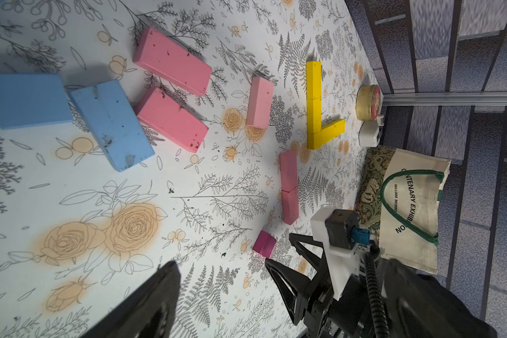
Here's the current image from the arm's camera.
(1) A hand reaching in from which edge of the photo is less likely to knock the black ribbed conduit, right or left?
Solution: left
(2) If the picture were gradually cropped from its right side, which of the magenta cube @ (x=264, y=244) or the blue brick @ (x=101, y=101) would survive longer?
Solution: the blue brick
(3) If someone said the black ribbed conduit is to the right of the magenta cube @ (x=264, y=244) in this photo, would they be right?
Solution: yes
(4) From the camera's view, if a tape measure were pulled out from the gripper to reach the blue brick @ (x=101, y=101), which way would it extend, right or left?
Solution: left
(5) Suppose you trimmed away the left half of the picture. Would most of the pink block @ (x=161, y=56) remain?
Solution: no
